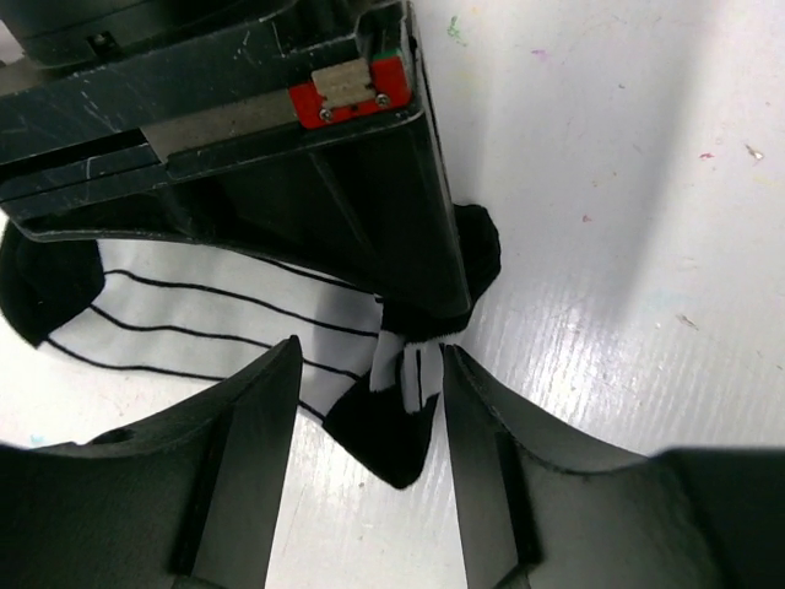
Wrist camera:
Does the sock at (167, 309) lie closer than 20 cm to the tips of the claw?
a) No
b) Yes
b) Yes

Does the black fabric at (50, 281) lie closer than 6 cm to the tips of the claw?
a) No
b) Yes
a) No

